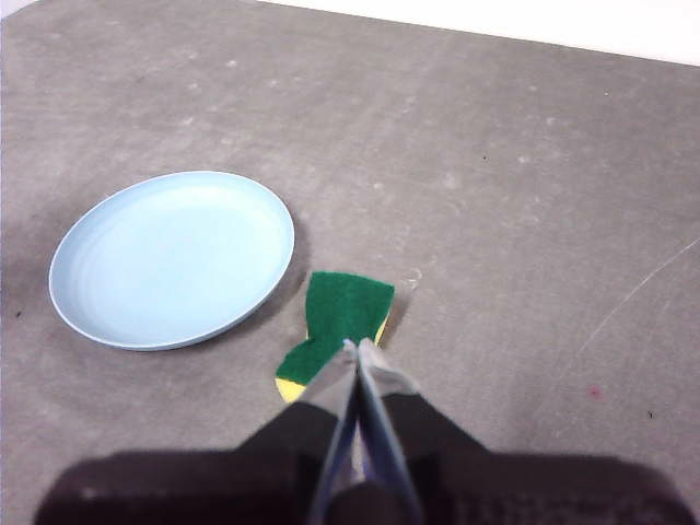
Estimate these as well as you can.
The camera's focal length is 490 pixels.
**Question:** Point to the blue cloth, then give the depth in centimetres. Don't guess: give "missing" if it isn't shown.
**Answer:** missing

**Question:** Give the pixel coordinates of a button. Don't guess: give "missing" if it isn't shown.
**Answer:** missing

**Question:** what depth is pixel (339, 290) at
No need to be exact.
**Answer:** 37 centimeters

**Question:** please estimate depth for the plate near (173, 257)
No need to be exact. Don't guess: give "missing" if it isn't shown.
**Answer:** 43 centimeters

